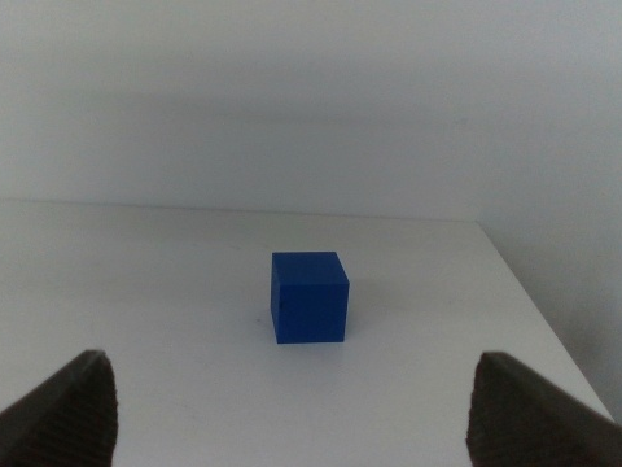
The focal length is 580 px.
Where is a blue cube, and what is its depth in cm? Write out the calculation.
Position in the image: (307, 297)
Opposite edges: (310, 252), (310, 343)
Apparent size = 343 - 252 = 91 px
Real size: about 6.9 cm
Distance from the camera = focal length * real size / apparent size = 580 * 6.9 / 91 = 44.0 cm
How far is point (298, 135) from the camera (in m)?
0.631
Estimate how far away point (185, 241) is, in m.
0.594
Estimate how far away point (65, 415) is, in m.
0.093
